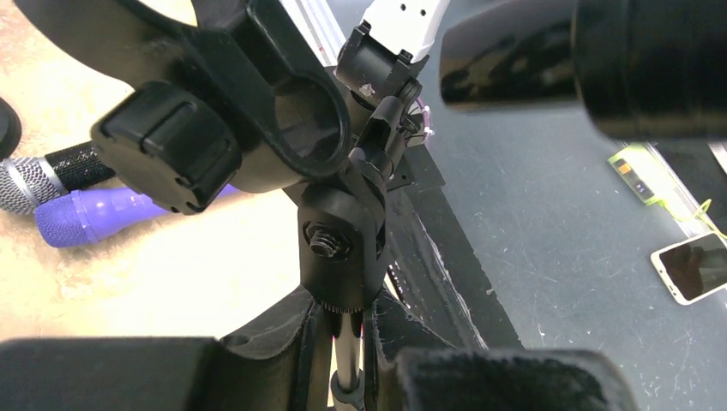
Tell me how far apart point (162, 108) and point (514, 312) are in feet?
1.480

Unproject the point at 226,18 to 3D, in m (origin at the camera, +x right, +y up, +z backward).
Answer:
(-0.027, 0.036, -0.068)

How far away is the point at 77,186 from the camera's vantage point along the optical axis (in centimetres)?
33.2

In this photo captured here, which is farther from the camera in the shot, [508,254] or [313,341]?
[508,254]

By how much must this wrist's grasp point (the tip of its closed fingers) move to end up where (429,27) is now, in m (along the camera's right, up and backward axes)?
(0.060, 0.182, -0.172)

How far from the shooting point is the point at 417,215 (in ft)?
1.493

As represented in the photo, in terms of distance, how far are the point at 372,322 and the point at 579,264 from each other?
0.505m

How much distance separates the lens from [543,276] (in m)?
0.471

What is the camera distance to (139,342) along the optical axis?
0.033 meters

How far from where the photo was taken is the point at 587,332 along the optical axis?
1.489ft

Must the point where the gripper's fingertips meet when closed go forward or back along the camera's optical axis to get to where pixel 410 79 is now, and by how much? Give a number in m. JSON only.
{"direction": "forward", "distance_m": 0.205}

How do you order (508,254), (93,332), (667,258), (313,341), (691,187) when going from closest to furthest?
(313,341), (93,332), (508,254), (667,258), (691,187)

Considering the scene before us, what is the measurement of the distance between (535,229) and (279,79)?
19.59 inches

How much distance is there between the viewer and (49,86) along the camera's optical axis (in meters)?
0.391

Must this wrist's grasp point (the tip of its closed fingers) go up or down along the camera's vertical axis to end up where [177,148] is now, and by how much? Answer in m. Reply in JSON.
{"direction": "up", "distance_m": 0.034}

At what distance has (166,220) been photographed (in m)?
0.368

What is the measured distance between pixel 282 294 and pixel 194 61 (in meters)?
0.335

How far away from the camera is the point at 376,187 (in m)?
0.091

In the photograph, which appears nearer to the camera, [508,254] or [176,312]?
[176,312]

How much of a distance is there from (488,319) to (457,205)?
5.72 inches

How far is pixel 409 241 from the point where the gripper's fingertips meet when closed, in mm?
294

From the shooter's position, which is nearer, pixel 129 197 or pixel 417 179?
pixel 129 197

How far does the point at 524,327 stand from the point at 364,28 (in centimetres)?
37.0

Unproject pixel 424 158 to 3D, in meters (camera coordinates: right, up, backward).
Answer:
(0.075, 0.067, -0.496)

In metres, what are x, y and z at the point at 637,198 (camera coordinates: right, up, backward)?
(0.437, 0.017, -0.595)

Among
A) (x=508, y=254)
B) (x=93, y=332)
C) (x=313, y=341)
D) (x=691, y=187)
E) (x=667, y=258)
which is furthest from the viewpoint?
(x=691, y=187)

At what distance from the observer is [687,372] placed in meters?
0.473
